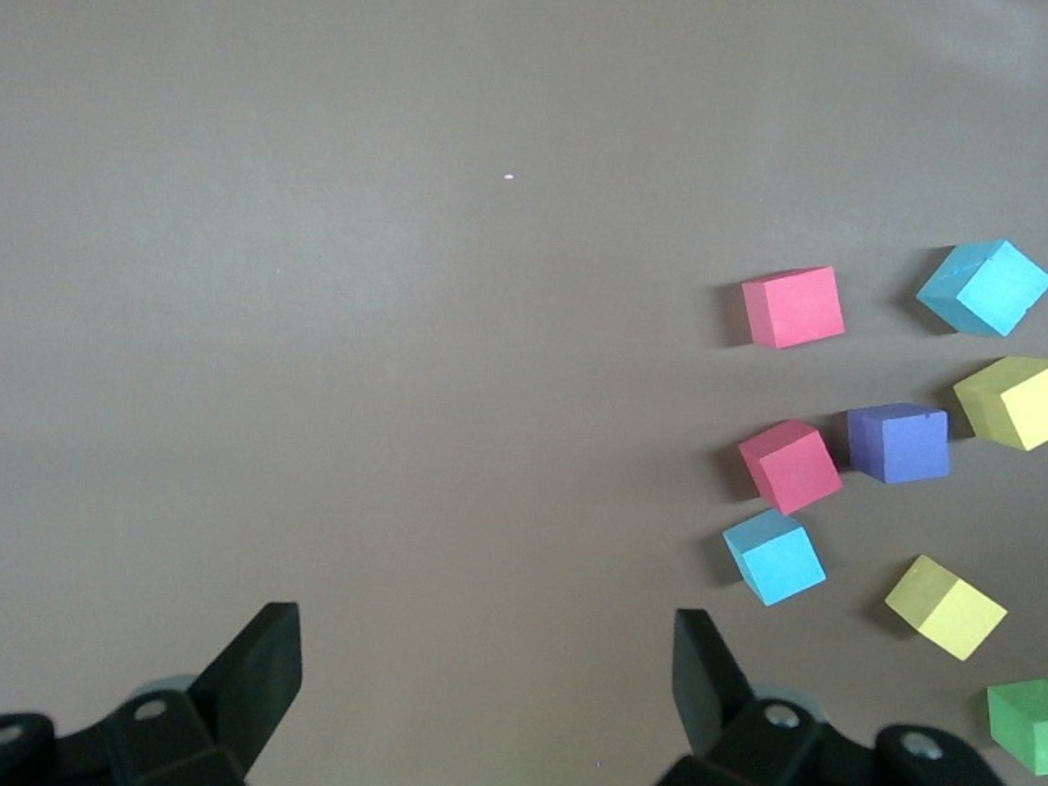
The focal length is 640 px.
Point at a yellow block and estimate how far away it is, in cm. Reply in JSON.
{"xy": [1002, 397], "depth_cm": 55.5}
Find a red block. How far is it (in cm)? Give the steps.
Position in the image: (788, 459)
Endpoints: (772, 428), (810, 504)
Size in the image = √((810 − 772)² + (504 − 428)²) = 85 px
Real size ≈ 7.6 cm
Distance = focal length × real size ÷ size in the image = 640 × 7.6 ÷ 85 = 57.2 cm
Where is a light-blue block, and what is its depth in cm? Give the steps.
Position in the image: (773, 552)
Endpoints: (755, 515), (794, 593)
Size in the image = √((794 − 755)² + (593 − 515)²) = 87 px
Real size ≈ 7.9 cm
Distance = focal length × real size ÷ size in the image = 640 × 7.9 ÷ 87 = 58.1 cm
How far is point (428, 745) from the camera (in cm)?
67.0
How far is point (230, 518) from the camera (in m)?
0.631
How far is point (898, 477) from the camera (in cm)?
56.7
